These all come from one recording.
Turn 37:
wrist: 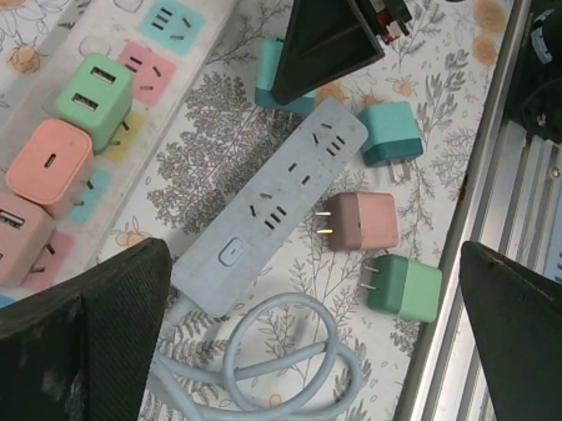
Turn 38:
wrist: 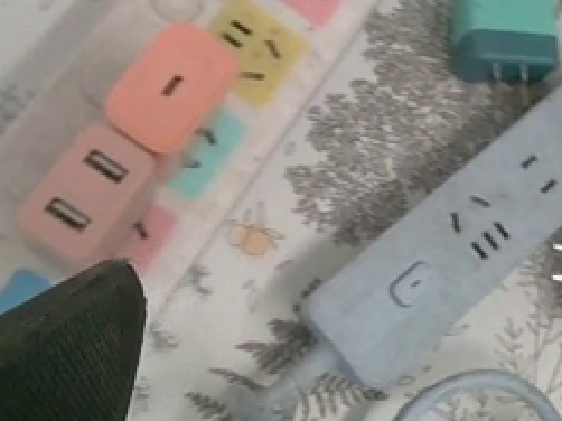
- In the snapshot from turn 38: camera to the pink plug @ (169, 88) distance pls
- approximately 27.6 centimeters
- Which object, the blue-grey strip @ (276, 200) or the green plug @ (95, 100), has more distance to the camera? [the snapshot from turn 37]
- the blue-grey strip
